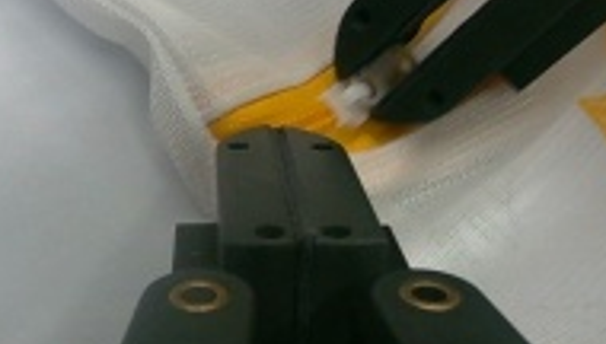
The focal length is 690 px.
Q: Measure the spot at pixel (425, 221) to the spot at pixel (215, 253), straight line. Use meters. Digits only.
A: 0.049
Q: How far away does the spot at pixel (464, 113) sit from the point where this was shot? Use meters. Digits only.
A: 0.131
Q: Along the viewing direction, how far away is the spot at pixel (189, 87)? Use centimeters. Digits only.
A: 11.1
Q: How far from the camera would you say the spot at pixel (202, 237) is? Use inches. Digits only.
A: 3.1
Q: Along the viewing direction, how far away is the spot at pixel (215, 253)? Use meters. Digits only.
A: 0.074
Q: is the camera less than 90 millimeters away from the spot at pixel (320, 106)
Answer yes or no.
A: no
